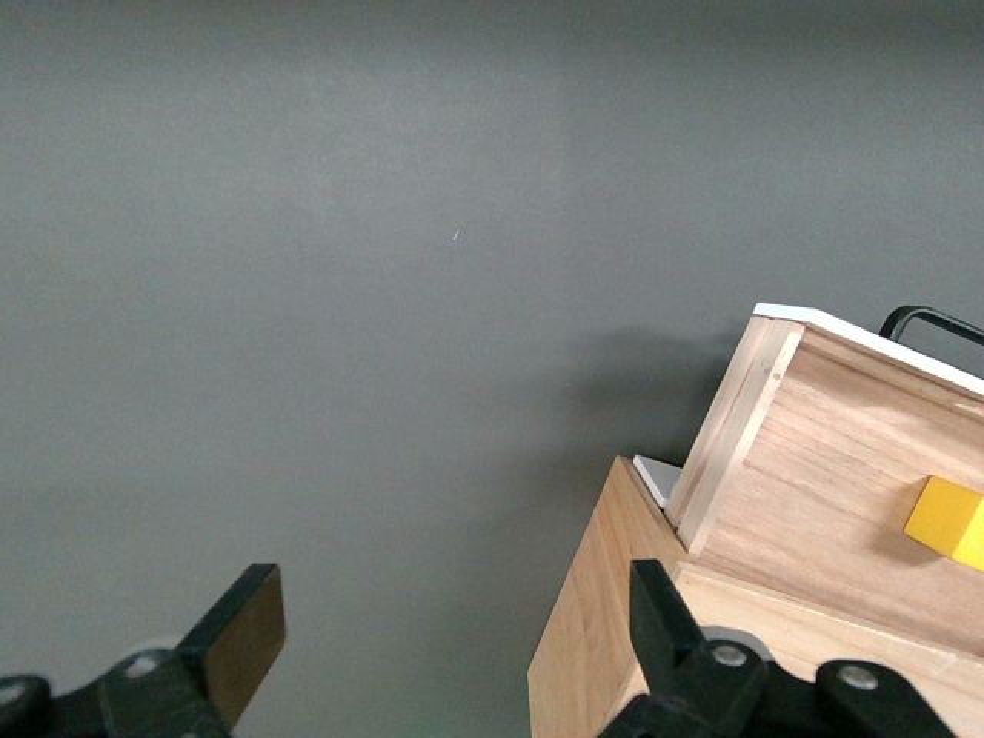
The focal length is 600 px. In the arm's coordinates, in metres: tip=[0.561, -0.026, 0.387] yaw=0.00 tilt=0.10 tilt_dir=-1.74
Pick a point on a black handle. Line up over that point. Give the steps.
Black handle: pixel (897, 322)
Spot straight below the gripper: (492, 363)
Gap right in the picture ≈ 0.283 m
Gap up in the picture ≈ 0.046 m
Picture right, in the arm's axes = (cos(yaw), sin(yaw)) = (cos(0.00), sin(0.00)) = (1.000, 0.000)
Picture up, in the arm's axes = (-sin(yaw), cos(yaw)) = (0.000, 1.000)
Move = gap right × picture right + gap up × picture up = 0.283 × (1.000, 0.000) + 0.046 × (0.000, 1.000) = (0.283, 0.046) m
Target = tip + move = (0.561, -0.026) + (0.283, 0.046) = (0.844, 0.020) m
Length of the move = √(0.283² + 0.046²) = 0.287 m
Lined up to begin with (within 0.02 m)? 0.287 ≥ 0.02, so no
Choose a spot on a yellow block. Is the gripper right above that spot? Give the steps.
Yellow block: pixel (947, 515)
Spot straight below the gripper: (492, 363)
Gap right in the picture ≈ 0.332 m
Gap up in the picture ≈ -0.095 m
Picture right, in the arm's axes = (cos(yaw), sin(yaw)) = (cos(0.00), sin(0.00)) = (1.000, 0.000)
Picture up, in the arm's axes = (-sin(yaw), cos(yaw)) = (0.000, 1.000)
Move = gap right × picture right + gap up × picture up = 0.332 × (1.000, 0.000) + (-0.095) × (0.000, 1.000) = (0.332, -0.095) m
Target = tip + move = (0.561, -0.026) + (0.332, -0.095) = (0.893, -0.121) m
Length of the move = √(0.332² + (-0.095)²) = 0.345 m
Lined up (within 0.02 m)? 0.345 ≥ 0.02, so no
